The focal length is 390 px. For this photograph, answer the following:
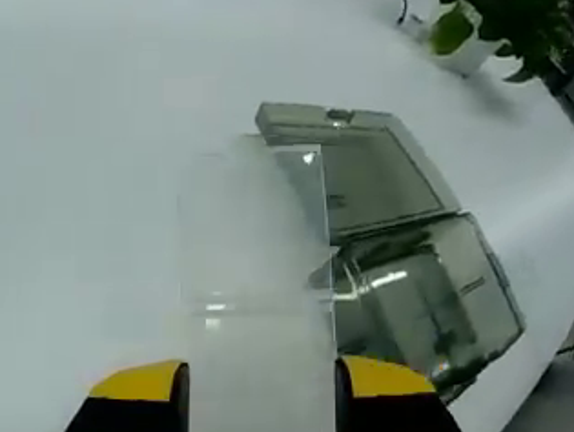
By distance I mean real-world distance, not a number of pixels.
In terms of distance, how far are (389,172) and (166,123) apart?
18.2 cm

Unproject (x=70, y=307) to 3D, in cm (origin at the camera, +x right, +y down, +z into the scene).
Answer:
(-10.6, 4.7, 16.4)

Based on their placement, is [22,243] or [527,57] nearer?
[22,243]

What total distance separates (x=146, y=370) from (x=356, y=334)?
5.52 inches

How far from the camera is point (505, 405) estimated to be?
27.5 cm

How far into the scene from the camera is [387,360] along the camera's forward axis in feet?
0.62

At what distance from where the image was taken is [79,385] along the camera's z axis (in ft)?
0.48

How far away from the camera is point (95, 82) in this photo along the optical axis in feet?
0.79

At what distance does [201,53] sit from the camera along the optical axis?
31.3cm

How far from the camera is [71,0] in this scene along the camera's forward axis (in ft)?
0.89

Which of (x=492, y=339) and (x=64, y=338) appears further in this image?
(x=492, y=339)

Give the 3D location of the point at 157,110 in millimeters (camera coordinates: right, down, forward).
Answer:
(-92, -75, 256)

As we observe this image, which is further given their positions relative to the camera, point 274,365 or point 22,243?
point 274,365

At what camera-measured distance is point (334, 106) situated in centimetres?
36.8

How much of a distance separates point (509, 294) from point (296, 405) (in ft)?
0.65

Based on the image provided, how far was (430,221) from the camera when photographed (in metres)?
0.28

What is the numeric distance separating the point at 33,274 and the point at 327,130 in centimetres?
23.3
